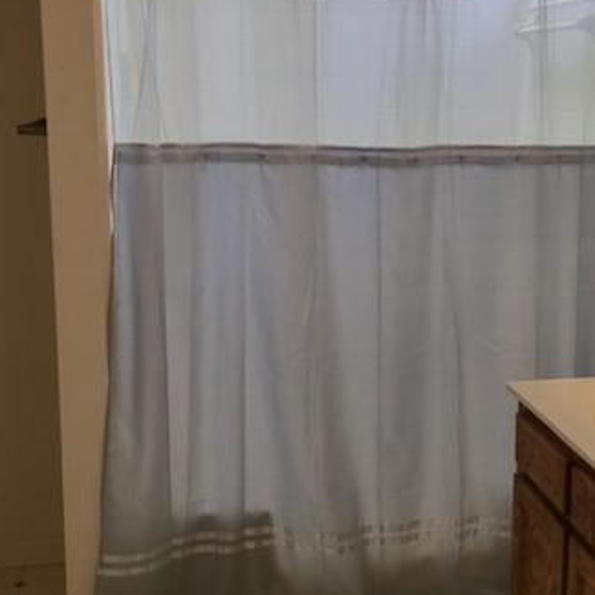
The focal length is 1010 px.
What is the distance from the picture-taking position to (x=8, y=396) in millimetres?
3360

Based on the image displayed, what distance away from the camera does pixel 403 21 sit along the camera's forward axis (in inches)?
104

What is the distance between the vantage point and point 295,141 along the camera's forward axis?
2.67 m

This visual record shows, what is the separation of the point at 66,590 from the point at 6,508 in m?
0.57

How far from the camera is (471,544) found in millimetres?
2935

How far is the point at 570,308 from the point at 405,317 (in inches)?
18.8

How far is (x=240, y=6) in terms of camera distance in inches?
102

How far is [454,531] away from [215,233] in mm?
1107

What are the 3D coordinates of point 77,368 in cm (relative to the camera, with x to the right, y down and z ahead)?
(-57, 19, 271)

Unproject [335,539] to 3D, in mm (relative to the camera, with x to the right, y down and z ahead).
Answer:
(110, 684, 2872)

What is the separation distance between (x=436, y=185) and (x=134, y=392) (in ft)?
3.21

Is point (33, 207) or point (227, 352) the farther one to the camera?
point (33, 207)

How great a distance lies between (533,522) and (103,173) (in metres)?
1.37

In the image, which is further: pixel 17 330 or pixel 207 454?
pixel 17 330

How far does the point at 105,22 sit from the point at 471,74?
95 cm

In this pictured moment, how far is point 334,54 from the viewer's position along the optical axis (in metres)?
2.65

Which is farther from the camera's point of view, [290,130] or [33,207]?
[33,207]

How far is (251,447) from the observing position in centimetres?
284

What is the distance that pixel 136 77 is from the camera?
8.53 ft

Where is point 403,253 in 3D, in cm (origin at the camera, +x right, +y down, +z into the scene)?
(29, -12, 277)

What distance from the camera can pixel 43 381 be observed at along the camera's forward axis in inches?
132
